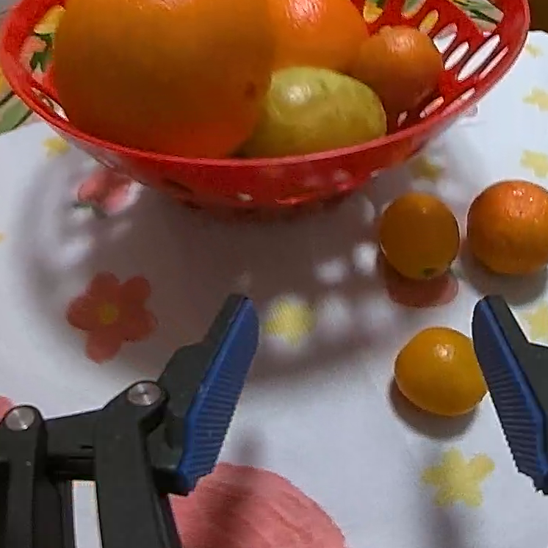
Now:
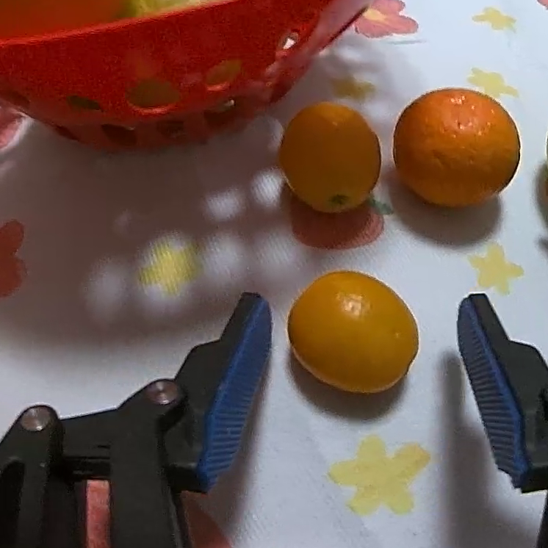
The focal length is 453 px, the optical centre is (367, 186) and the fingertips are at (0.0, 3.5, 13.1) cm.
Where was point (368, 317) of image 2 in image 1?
[457, 360]
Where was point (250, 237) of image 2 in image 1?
[354, 297]
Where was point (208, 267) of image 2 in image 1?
[322, 321]
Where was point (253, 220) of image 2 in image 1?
[356, 284]
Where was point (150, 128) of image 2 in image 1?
[274, 208]
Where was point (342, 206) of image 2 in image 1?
[430, 276]
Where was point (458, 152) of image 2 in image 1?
[520, 235]
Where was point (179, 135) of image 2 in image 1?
[293, 212]
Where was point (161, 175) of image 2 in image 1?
[275, 244]
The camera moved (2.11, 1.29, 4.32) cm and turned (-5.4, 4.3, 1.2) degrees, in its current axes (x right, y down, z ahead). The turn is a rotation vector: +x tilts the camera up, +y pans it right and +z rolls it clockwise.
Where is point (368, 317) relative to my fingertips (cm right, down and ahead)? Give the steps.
Match in image 1: (457, 360)
Lens distortion: too large to triangulate
Depth by eye ~ 11.0 cm
Right of the camera = (x - centre x) * depth / focal length = (368 - 367) * 11.0 / 453 = 0.0 cm
Down from the camera = (y - centre y) * depth / focal length = (317 - 186) * 11.0 / 453 = 3.2 cm
From the fingertips = (right, down, depth) - fingertips = (0.0, 3.2, 11.0) - (0.0, 3.5, 13.1) = (0.0, -0.3, -2.1) cm
Between the fingers? yes
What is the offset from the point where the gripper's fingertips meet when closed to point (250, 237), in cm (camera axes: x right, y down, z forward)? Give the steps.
Match in image 1: (354, 297)
Lens distortion: small
Corrected for the turn = (354, 297) rotated by (5.4, -4.3, -1.2) degrees = (322, 254)
Disparity in x = 322 - 250 = 72 px
Pixels from centre = 322 - 367 = -45 px
Depth = (focal length * move right - pixels from centre * move ahead) / disparity = (453 * 2.11 - (-45) * 4.32) / 72 = (955.83 - (-194.4)) / 72 = 1150.23 / 72 = 16.0 cm
Right of the camera ~ -4.3 cm
Down from the camera ~ 1.9 cm
From the fingertips = (right, down, depth) - fingertips = (-4.3, 1.9, 16.0) - (0.0, 3.5, 13.1) = (-4.3, -1.6, 2.9) cm
Between the fingers? no
